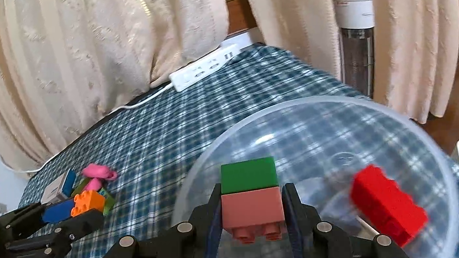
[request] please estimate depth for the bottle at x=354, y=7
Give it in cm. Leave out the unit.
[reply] 39.4
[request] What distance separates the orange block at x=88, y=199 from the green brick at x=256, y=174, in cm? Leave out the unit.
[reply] 15.7
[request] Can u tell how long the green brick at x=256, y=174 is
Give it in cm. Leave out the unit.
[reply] 3.1
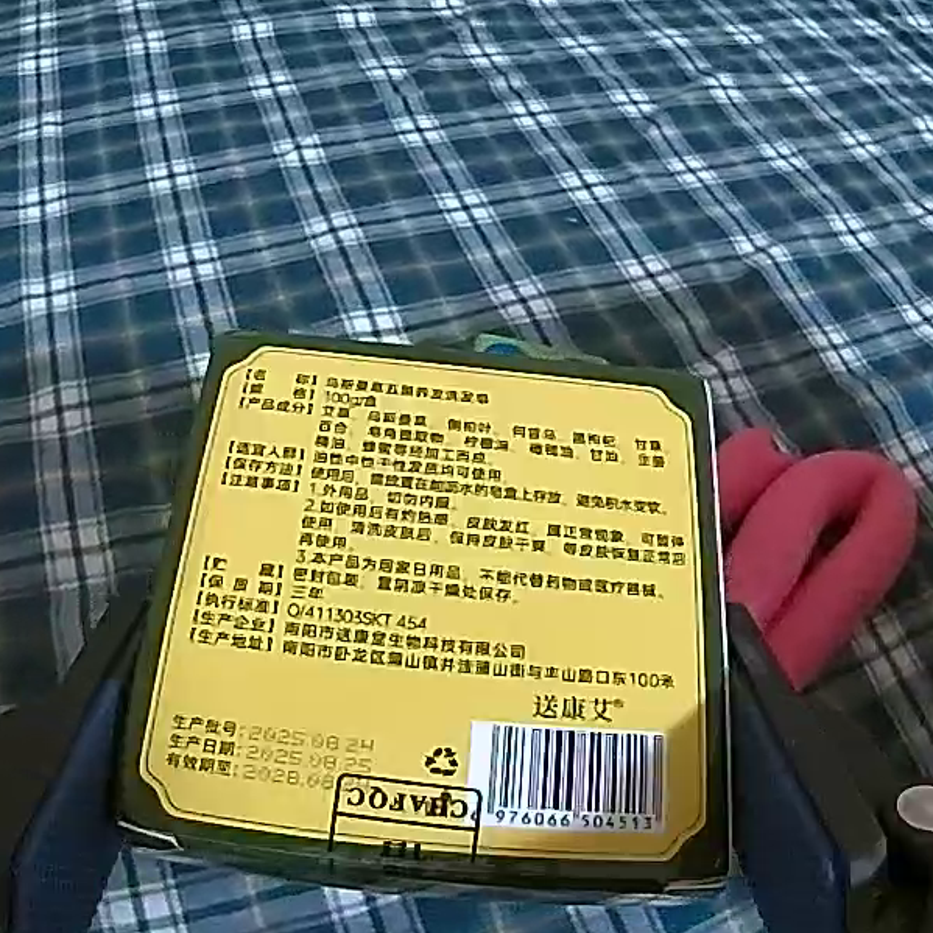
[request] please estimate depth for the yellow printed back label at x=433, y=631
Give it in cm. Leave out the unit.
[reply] 10.0
